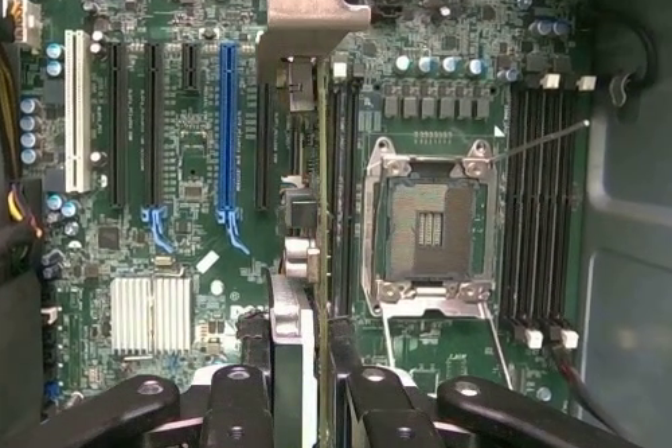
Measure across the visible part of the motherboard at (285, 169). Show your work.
Actual span ~ 31.8 cm
Edge pixels: (26, 168), (582, 171)
Span in the image = sqrt((582 - 26)**2 + (171 - 168)**2) = 556 px
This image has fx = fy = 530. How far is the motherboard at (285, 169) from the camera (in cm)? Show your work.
Distance from the camera = focal length * actual span / span in the image = 530 * 31.8 / 556 = 30.3 cm
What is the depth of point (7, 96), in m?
0.278
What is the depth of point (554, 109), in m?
0.298
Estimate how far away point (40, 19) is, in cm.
29.0
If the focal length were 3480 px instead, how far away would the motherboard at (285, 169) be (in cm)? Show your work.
Distance from the camera = focal length * actual span / span in the image = 3480 * 31.8 / 556 = 199.0 cm
